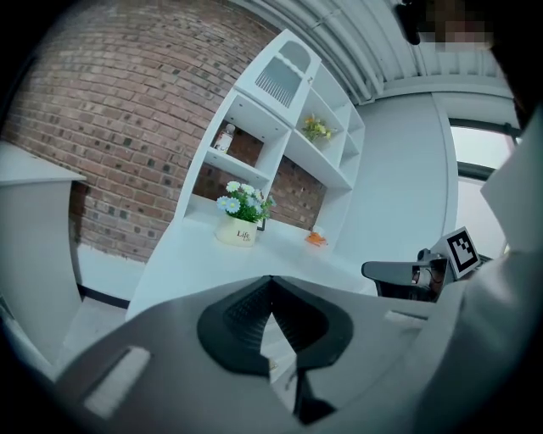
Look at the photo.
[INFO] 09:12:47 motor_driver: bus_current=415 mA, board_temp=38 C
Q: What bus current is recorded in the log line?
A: 415 mA
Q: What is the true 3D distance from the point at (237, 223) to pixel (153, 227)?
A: 22.6 in
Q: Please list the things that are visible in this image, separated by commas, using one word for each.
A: Flowers, pot, shelves, desk, wall, gripper, marker, bottle
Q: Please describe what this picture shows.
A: A wide-angle view past a gripper shows a white desk with a shelving unit, a pot of flowers and a small orange object, set against a brick wall.
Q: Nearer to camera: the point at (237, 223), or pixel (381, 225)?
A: the point at (237, 223)
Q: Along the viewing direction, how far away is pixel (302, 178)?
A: 40.3 in
